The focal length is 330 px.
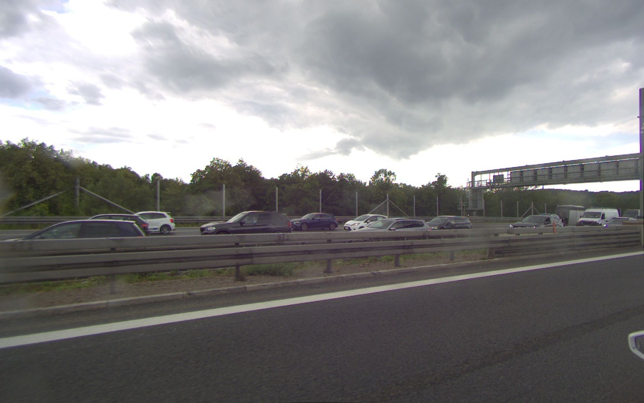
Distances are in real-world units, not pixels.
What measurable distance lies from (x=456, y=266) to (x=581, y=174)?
45918mm

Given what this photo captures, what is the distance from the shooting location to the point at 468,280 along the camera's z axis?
22.8ft

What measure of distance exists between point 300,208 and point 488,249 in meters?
57.1

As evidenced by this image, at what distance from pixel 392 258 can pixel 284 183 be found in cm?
6012

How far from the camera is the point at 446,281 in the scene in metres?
6.96

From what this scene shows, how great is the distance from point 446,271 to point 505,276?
1.38 m

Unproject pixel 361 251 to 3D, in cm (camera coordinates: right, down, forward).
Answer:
(81, 99, 729)

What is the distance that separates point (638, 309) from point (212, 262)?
6.71 meters

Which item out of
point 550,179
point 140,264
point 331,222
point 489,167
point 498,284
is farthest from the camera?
point 489,167

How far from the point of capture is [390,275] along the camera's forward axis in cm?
702

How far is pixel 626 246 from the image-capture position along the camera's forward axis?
44.7 ft

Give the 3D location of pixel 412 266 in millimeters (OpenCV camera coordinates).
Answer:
(2096, 1430, 7886)

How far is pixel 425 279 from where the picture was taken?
6.81 meters

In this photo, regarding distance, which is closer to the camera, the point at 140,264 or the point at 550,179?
the point at 140,264

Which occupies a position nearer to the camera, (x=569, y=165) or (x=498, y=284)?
(x=498, y=284)

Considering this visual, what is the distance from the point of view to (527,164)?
158ft

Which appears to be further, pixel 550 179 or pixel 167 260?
pixel 550 179

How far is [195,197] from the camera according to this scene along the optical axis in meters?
61.5

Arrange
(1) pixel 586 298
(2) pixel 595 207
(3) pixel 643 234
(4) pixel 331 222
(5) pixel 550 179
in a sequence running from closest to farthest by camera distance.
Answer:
(1) pixel 586 298 → (3) pixel 643 234 → (4) pixel 331 222 → (2) pixel 595 207 → (5) pixel 550 179

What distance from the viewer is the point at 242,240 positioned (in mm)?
6209

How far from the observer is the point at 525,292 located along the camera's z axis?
5.85 m

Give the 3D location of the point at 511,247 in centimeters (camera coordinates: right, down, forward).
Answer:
(592, 131, 1044)

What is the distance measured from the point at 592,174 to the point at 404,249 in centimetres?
4647
